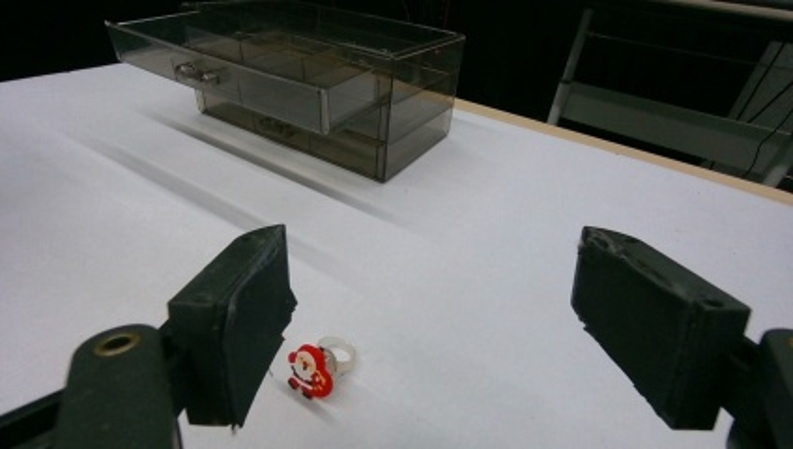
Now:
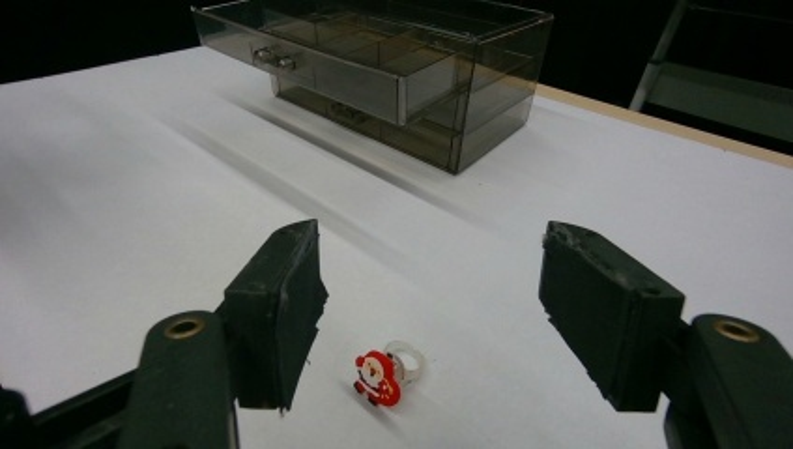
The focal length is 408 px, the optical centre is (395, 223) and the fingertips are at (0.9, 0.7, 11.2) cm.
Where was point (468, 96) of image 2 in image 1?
[389, 108]
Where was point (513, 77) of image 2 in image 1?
[431, 92]
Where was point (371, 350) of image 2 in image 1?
[302, 344]
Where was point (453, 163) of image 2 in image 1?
[380, 172]
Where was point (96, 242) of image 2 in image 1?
[1, 264]
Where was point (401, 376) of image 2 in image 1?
[333, 368]
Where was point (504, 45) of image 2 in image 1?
[420, 62]
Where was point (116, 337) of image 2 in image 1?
[30, 359]
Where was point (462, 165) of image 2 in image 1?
[389, 174]
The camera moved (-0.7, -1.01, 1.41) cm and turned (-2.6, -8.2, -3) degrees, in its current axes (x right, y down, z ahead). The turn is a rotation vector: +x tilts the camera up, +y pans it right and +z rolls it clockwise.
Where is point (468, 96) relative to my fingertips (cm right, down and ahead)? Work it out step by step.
In image 1: (389, 108)
Lens distortion: small
With the camera's turn undone = (389, 108) rotated by (2.6, 8.2, 3) degrees = (455, 88)
Shift in x = 455 - 468 = -13 px
Pixels from centre = 455 - 395 = 60 px
Depth = (focal length * move right - pixels from centre * move ahead) / shift = (408 * (-0.7) - 60 * 1.41) / (-13) = (-285.6 - 84.6) / (-13) = -370.2 / (-13) = 28.5 cm
Right of the camera = (x - centre x) * depth / focal length = (468 - 395) * 28.5 / 408 = 5.1 cm
Down from the camera = (y - centre y) * depth / focal length = (96 - 223) * 28.5 / 408 = -8.9 cm
Offset = (right, down, depth) - fingertips = (5.1, -8.9, 28.5) - (0.9, 0.7, 11.2) = (4.2, -9.6, 17.3) cm
Between the fingers? no
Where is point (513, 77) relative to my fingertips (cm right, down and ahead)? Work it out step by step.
In image 1: (431, 92)
Lens distortion: small
With the camera's turn undone = (431, 92) rotated by (2.6, 8.2, 3) degrees = (500, 71)
Shift in x = 500 - 513 = -13 px
Pixels from centre = 500 - 395 = 105 px
Depth = (focal length * move right - pixels from centre * move ahead) / shift = (408 * (-0.7) - 105 * 1.41) / (-13) = (-285.6 - 148.05) / (-13) = -433.65 / (-13) = 33.4 cm
Right of the camera = (x - centre x) * depth / focal length = (513 - 395) * 33.4 / 408 = 9.7 cm
Down from the camera = (y - centre y) * depth / focal length = (77 - 223) * 33.4 / 408 = -12.0 cm
Offset = (right, down, depth) - fingertips = (9.7, -12.0, 33.4) - (0.9, 0.7, 11.2) = (8.8, -12.7, 22.2) cm
Between the fingers? no
